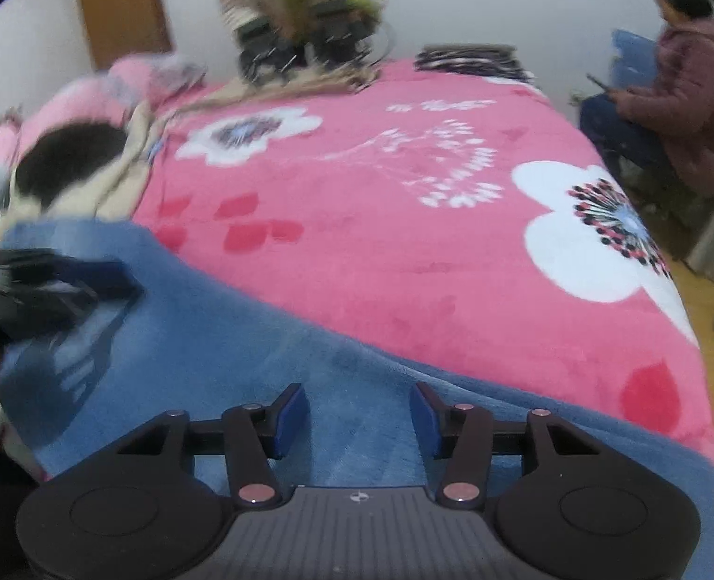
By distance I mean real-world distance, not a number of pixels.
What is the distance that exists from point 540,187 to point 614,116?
0.917 meters

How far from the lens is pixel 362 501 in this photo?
0.182 feet

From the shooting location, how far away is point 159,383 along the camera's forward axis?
0.568ft

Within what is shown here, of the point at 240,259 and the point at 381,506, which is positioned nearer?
the point at 381,506

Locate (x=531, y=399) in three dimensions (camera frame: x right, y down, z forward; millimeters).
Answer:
(86, 53, 152)

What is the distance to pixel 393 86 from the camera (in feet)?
2.009

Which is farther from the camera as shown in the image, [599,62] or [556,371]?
[599,62]

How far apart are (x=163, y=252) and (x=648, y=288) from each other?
0.373 metres

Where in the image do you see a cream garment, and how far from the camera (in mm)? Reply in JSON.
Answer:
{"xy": [127, 173], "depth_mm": 404}

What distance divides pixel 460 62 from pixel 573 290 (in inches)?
28.38

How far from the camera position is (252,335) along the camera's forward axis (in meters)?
0.191

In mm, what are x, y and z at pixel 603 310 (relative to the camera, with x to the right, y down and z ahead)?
(157, 11, 183)

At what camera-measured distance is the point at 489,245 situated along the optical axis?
239mm

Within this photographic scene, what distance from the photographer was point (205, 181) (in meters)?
0.389

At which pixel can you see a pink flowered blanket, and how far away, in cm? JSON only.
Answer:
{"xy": [409, 220], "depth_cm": 27.3}

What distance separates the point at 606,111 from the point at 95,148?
4.304 feet

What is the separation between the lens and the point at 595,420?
5.31 inches

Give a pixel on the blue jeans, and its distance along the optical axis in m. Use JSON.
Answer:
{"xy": [221, 352], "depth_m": 0.184}

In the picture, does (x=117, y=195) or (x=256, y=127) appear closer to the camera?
(x=117, y=195)

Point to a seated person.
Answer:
(680, 80)

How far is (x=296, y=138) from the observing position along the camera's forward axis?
44.4cm
